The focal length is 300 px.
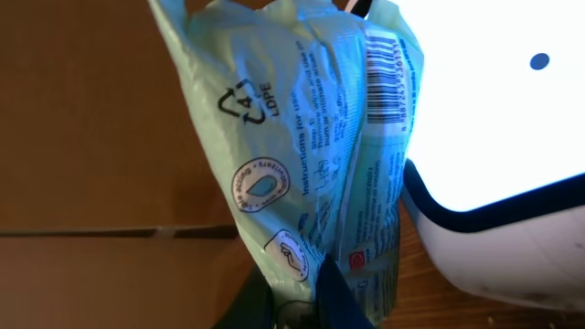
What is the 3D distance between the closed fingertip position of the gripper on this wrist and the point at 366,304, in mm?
29

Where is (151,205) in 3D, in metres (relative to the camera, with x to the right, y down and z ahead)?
(-0.215, 0.060, 0.445)

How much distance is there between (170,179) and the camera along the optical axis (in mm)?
391

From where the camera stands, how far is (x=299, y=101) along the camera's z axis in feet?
0.226

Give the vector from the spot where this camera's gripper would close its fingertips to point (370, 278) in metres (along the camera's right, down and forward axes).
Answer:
(0.026, 0.004, 0.003)

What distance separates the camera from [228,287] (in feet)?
1.923

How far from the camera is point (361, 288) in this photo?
98 mm

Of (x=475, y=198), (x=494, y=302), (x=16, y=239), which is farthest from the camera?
(x=16, y=239)

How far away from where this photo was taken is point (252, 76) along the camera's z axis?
0.066 metres

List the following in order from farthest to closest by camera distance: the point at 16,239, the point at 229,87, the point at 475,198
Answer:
the point at 16,239 > the point at 475,198 > the point at 229,87

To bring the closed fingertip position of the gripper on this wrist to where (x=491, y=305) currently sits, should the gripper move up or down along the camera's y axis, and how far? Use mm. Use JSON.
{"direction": "down", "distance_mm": 34}

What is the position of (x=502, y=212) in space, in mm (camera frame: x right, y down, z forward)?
(55, 12, 78)

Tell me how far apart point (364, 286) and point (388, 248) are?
1.5cm

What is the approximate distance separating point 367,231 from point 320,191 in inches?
1.12

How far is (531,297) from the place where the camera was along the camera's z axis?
0.273 ft

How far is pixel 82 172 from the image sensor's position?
1.178 feet

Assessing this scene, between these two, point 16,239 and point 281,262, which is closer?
point 281,262

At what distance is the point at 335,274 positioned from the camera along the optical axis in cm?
7.8

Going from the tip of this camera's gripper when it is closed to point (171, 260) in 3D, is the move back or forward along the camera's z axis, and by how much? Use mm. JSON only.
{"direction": "forward", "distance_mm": 610}

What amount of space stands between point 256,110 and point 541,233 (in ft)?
0.243

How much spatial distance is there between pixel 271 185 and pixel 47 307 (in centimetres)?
76.4

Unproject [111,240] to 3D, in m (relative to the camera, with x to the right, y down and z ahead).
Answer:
(-0.423, 0.174, 0.682)

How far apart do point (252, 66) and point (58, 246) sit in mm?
784

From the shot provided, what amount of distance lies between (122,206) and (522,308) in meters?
0.472

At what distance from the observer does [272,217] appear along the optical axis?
6.8cm

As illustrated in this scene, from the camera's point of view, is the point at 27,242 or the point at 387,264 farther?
the point at 27,242

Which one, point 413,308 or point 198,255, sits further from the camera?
point 198,255
